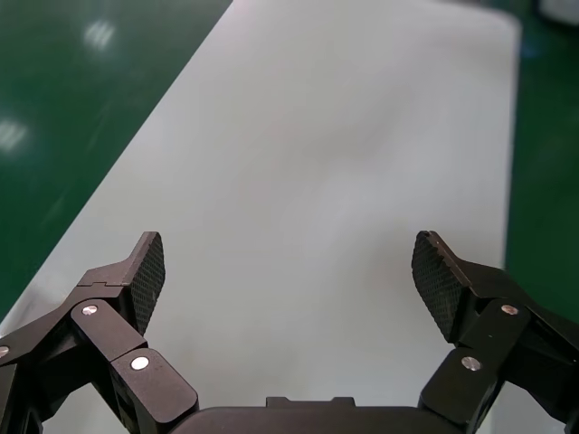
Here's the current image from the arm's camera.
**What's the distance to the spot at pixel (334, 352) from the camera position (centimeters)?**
49.7

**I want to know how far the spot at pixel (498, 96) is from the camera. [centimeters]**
75.9

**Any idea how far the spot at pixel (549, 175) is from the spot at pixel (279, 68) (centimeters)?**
49.5

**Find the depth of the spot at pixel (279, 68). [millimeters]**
683

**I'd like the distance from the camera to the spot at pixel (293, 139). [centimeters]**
62.4

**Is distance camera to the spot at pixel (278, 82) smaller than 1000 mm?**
Yes.

